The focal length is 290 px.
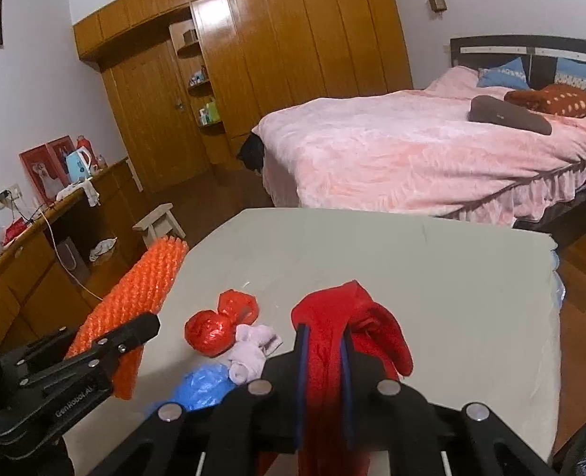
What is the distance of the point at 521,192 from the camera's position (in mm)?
645

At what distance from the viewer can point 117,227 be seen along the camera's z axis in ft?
5.371

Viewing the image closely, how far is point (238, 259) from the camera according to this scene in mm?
454

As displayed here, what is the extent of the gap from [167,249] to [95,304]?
1.275m

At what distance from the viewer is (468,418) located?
57 mm

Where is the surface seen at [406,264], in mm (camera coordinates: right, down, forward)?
(137, 30, 329)

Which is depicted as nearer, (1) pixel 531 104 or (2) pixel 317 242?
(2) pixel 317 242

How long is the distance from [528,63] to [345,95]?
2.008 meters

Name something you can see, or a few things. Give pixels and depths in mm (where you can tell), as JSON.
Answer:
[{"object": "pink wad", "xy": [254, 350], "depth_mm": 247}, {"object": "blue plastic bag", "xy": [202, 385], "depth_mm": 215}, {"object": "pink bed", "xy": [417, 151], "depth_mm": 640}, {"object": "red plastic ball", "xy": [214, 328], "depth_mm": 283}, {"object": "sideboard", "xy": [39, 255]}, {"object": "red cloth", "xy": [327, 406], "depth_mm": 90}]

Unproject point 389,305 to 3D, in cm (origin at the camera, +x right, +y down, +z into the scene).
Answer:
(10.0, 7.0, 28.4)

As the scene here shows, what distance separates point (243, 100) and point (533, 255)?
3007 millimetres

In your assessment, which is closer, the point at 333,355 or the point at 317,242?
the point at 333,355

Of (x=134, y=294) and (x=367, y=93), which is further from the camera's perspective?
(x=367, y=93)

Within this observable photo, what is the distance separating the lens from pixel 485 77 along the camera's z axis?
156.1 centimetres

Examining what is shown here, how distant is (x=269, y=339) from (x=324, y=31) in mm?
3299

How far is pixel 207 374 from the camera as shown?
0.226 m

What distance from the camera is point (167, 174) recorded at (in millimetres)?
3399

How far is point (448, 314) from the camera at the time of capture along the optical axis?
0.248m
